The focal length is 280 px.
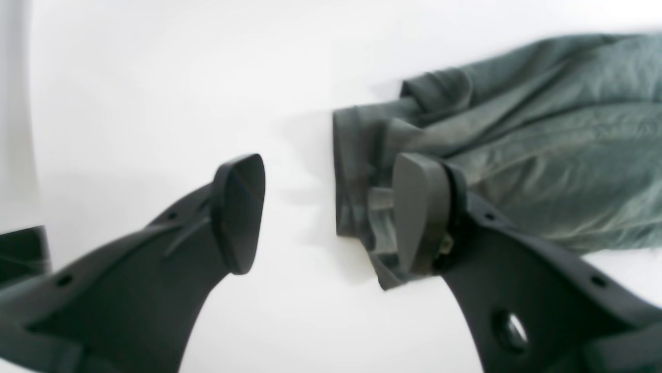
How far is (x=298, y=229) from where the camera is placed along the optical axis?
236 millimetres

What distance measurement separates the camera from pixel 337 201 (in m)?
0.233

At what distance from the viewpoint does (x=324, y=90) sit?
0.226 meters

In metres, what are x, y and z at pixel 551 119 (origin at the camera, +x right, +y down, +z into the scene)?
(0.168, -0.055, 0.218)

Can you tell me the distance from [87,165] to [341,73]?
23.2 cm

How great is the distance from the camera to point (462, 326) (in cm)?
23.5

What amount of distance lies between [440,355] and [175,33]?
1.140 feet

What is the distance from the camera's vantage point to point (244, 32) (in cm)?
22.5

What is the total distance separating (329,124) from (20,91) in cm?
27.7

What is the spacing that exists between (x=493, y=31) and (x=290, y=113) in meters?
0.169

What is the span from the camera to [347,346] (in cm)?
24.1

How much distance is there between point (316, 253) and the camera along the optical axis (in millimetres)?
237

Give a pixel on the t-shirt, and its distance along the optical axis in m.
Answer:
[543,145], 0.219 m

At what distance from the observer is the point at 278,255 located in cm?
23.9

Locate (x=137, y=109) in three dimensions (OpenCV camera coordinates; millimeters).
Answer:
(-167, -67, 235)
